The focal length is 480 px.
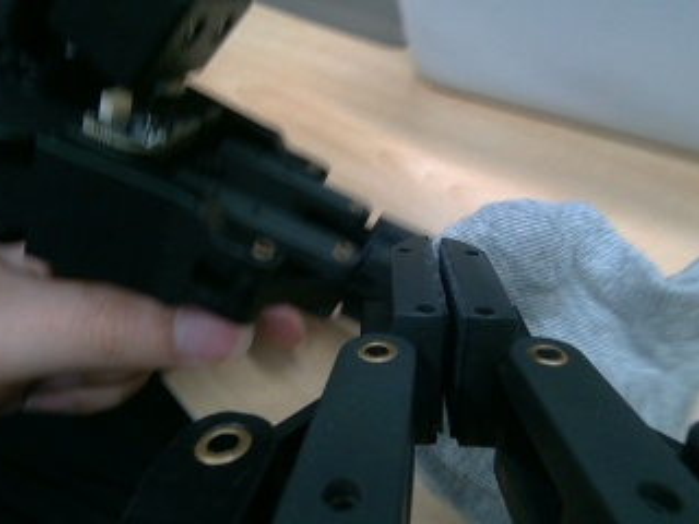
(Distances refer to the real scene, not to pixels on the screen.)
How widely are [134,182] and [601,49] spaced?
175 millimetres

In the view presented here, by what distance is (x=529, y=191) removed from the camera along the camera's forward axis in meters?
0.197

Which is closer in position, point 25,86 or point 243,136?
point 25,86

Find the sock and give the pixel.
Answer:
[610, 284]

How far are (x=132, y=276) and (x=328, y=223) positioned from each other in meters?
0.059

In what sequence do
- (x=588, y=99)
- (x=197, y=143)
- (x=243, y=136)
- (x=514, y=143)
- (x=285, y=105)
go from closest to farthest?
(x=197, y=143), (x=243, y=136), (x=588, y=99), (x=514, y=143), (x=285, y=105)

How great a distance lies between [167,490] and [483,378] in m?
0.046

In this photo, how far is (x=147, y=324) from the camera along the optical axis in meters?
0.125

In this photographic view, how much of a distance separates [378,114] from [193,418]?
0.575ft

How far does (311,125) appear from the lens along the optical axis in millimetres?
266

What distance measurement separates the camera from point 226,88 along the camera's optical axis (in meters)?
0.315

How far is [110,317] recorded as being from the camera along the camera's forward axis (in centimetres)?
12.2

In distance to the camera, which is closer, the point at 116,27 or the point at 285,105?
the point at 116,27

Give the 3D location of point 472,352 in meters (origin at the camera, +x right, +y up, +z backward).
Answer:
(0.019, -0.014, -0.072)

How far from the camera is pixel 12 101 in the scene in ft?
0.330

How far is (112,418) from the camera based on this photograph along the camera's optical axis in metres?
0.186

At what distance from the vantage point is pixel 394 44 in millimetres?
301

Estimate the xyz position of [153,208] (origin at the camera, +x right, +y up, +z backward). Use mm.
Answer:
(-42, 12, -107)
